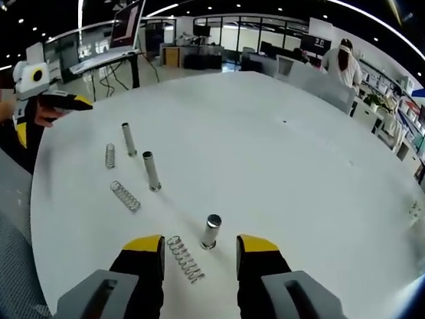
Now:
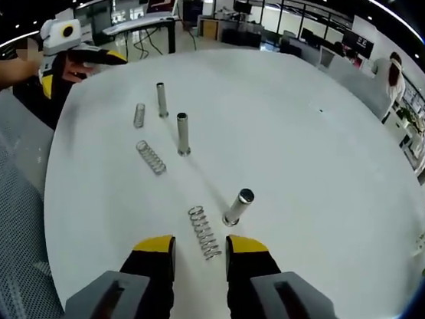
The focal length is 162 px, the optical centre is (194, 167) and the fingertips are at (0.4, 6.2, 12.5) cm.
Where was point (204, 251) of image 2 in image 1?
[187, 276]
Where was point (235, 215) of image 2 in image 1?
[211, 239]
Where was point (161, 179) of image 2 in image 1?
[137, 215]
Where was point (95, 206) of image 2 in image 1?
[80, 247]
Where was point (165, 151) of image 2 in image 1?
[137, 189]
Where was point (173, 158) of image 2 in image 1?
[145, 195]
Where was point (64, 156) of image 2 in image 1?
[45, 201]
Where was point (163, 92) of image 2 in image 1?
[129, 132]
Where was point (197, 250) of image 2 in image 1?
[181, 274]
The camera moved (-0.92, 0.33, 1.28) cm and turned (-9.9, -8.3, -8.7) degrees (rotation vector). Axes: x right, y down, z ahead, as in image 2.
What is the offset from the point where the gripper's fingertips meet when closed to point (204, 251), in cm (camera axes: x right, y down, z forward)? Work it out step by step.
Same point in image 1: (187, 276)
Lens distortion: too large to triangulate
Depth ≈ 13.5 cm
Right of the camera ≈ 0.8 cm
Down from the camera ≈ 7.8 cm
Offset = (right, down, depth) − fingertips = (0.8, 7.8, 13.5) − (0.4, 6.2, 12.5) = (0.4, 1.6, 1.0) cm
Would closing now pinch that exact spot? maybe
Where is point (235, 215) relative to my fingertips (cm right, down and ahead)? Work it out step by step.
Same point in image 1: (211, 239)
Lens distortion: too large to triangulate
Depth ≈ 13.2 cm
Right of the camera ≈ 3.5 cm
Down from the camera ≈ 4.2 cm
Offset = (right, down, depth) − fingertips = (3.5, 4.2, 13.2) − (0.4, 6.2, 12.5) = (3.1, -2.0, 0.7) cm
Would closing now pinch that exact spot? no
